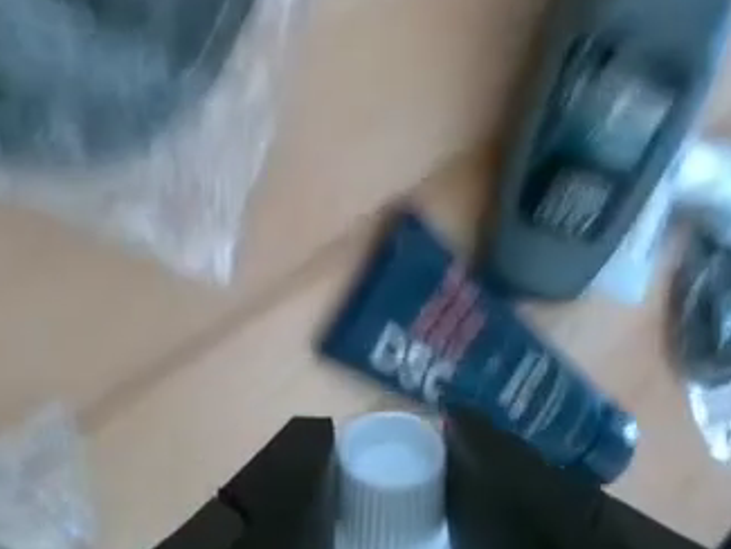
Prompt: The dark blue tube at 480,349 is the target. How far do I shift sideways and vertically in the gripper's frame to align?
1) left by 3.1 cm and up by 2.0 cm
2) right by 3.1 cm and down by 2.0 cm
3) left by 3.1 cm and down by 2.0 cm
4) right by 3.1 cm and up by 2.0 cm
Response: 2

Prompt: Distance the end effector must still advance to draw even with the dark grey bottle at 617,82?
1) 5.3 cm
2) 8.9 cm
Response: 2

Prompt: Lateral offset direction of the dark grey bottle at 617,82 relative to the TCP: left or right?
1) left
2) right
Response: 2

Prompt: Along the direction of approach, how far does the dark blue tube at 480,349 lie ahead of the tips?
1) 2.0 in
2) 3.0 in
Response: 2

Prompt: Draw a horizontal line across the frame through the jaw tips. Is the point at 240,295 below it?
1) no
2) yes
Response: 1

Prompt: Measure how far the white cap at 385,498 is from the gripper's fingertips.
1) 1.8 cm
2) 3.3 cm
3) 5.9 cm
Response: 1

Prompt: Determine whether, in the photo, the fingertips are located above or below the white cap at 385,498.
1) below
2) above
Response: 2

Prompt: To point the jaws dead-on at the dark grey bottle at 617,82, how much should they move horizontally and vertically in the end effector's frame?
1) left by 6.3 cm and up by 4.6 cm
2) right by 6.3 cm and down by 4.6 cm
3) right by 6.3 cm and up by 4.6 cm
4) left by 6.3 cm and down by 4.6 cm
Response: 3

